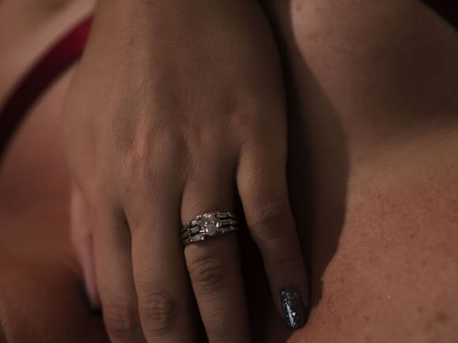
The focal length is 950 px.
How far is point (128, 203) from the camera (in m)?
0.29
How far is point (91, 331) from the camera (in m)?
0.32
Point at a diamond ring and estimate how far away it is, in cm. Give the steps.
Position in the image: (208, 226)
Edges: (179, 236), (236, 217)
Apparent size = √((236 − 179)² + (236 − 217)²) = 60 px
Physical size ≈ 1.8 cm
Distance = focal length × physical size ÷ apparent size = 950 × 1.8 ÷ 60 = 28.5 cm
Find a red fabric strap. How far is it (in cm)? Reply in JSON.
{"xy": [20, 109], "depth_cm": 41.6}
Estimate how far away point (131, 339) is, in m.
0.30
